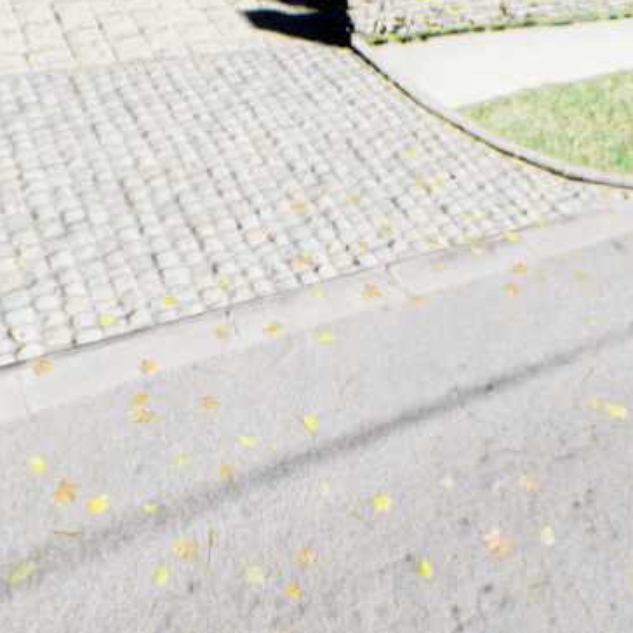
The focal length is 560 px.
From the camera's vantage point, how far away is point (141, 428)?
3260mm

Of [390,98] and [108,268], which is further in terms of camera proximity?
[390,98]

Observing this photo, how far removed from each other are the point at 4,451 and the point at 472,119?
204 inches

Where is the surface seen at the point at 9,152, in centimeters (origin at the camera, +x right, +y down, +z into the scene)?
(-250, -132, 457)

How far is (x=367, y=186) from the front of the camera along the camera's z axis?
501 cm

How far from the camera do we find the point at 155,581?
2.75 meters

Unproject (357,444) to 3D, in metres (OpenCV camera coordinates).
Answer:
(0.25, 0.80, 3.41)

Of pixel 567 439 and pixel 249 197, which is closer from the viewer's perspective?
pixel 567 439

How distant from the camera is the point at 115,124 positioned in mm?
5031

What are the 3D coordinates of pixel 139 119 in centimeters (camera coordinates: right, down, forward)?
(-160, -177, 513)

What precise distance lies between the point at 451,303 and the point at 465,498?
1.55m

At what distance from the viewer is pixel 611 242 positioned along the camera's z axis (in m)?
5.09

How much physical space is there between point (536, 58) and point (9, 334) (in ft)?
21.6

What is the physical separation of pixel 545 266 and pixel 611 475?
6.07 ft

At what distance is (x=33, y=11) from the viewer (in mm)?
6104

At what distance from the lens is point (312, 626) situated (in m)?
2.73

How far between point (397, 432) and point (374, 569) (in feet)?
2.86

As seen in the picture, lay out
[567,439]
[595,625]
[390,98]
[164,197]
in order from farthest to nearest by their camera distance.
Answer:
[390,98] > [164,197] > [567,439] > [595,625]

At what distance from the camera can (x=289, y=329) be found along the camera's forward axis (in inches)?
153

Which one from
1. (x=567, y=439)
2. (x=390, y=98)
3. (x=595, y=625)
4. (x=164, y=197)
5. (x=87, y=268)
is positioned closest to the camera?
(x=595, y=625)

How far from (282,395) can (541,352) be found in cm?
198

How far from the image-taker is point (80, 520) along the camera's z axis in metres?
2.88

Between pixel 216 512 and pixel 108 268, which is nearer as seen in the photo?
pixel 216 512
